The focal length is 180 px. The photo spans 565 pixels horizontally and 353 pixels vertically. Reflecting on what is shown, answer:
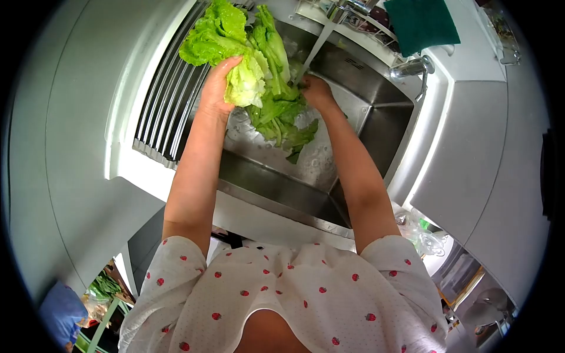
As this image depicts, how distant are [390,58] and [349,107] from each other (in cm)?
23.9

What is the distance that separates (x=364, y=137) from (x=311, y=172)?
220 millimetres

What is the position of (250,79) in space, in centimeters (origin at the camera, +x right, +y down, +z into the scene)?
(-3.8, -12.6, 21.3)

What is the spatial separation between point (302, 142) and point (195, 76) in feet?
1.14

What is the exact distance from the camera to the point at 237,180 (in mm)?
572

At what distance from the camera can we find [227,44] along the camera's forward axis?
16.7cm

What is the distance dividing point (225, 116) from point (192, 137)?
0.06 meters

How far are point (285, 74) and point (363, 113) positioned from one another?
355 millimetres

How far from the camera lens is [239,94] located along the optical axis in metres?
0.26

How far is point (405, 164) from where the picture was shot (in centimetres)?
35.2

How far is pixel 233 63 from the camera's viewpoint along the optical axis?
8.21 inches

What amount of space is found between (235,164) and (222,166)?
4.2 cm

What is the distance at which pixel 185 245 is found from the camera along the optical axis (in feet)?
0.67

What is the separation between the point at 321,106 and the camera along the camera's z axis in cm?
33.8

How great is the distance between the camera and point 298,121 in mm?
521

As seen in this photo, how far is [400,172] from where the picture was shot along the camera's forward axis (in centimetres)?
36.0

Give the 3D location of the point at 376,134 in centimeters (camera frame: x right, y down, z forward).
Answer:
(32.6, -13.5, 53.4)

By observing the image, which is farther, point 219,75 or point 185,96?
point 185,96

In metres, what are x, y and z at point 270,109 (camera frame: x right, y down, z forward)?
(-0.025, -0.181, 0.474)
